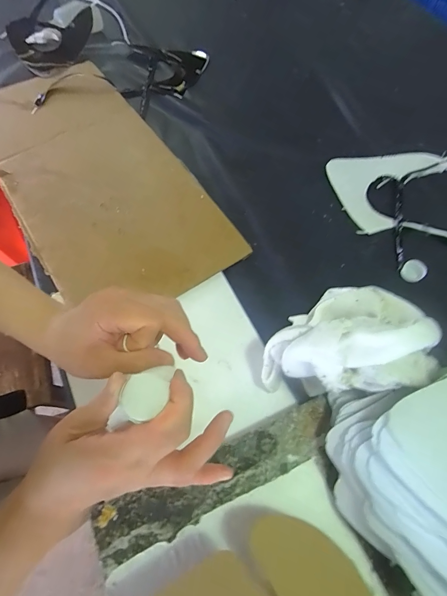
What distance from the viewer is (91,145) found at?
59.9 cm

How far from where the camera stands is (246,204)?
55.7 cm

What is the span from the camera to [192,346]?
24.3 cm

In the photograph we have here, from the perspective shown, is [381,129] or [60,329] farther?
[381,129]

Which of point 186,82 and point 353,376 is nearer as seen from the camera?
point 353,376

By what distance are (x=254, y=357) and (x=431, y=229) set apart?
0.379m

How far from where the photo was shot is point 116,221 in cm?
51.8

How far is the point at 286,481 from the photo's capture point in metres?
0.355

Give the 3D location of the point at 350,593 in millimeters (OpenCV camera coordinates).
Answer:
(110, 255, 267)

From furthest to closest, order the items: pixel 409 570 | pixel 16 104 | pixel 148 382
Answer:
pixel 16 104, pixel 409 570, pixel 148 382

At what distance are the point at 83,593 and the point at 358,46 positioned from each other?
171.5 cm

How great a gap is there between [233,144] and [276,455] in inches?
22.29

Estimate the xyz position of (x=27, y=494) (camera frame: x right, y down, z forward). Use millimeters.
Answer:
(-130, 131, 206)

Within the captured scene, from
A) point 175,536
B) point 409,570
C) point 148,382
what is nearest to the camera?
point 148,382

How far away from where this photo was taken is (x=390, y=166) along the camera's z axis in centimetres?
57.5

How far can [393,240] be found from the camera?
1.733ft

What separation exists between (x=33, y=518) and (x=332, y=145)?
2.387 feet

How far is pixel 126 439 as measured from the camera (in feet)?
0.634

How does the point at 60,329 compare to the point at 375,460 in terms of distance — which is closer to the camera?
the point at 60,329

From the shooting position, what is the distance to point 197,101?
67.7 cm

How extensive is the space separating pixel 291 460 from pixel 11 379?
23.70 inches

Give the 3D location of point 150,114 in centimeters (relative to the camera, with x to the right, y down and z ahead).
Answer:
(-15.3, -38.6, 65.0)

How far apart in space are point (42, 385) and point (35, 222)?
353mm
